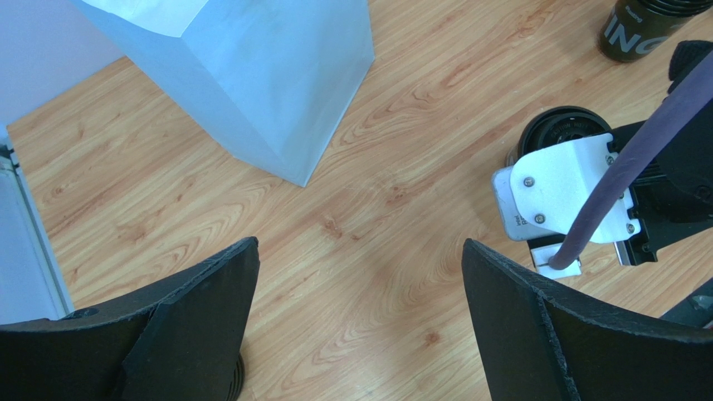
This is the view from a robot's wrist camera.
Input: After exchanging the two side halves of this picture, would the right half contain the black cup at (644,21)?
Output: no
Input: If I add a logo on one half, which half keeps it off the black cup at (644,21), left or right?
Output: left
